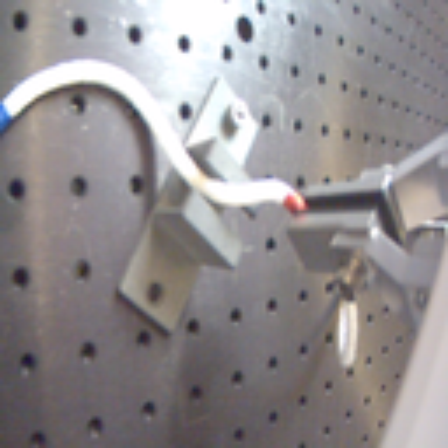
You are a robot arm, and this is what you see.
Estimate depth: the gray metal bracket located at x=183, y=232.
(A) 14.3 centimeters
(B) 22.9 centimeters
A
